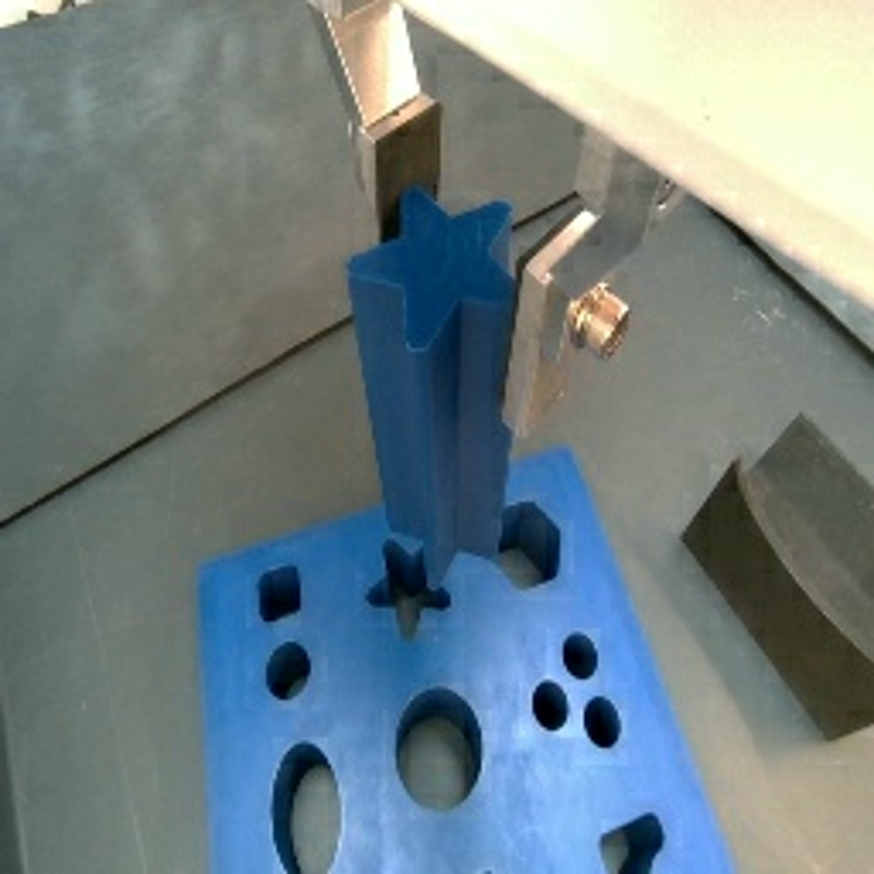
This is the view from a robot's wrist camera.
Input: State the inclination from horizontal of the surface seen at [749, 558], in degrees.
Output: 89
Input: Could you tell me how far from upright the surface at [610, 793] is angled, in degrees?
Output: 90
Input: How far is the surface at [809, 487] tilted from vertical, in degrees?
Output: 40
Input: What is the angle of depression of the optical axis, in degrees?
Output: 56
